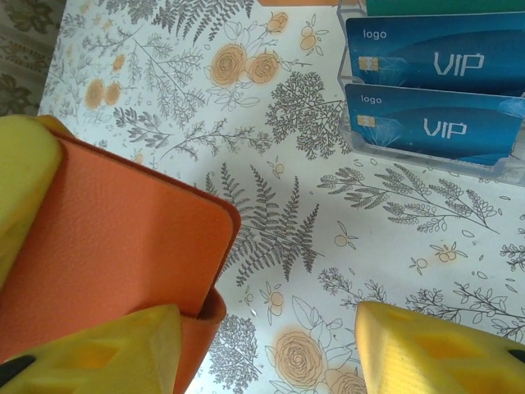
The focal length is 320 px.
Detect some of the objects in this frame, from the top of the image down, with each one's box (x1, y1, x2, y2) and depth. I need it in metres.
1. blue VIP card: [346, 12, 525, 96], 0.140 m
2. blue VIP card: [345, 84, 525, 166], 0.160 m

